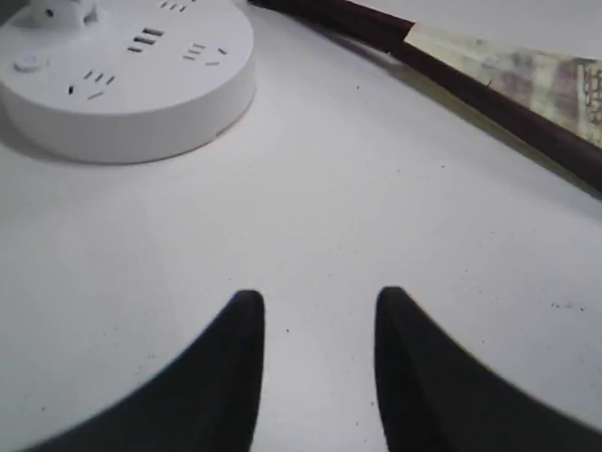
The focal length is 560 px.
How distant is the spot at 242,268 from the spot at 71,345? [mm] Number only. 73
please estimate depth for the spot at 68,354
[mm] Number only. 221
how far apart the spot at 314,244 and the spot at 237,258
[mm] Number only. 35
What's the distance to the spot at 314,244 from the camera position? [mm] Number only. 260
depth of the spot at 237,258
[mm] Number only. 253
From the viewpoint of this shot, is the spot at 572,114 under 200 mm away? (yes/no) no
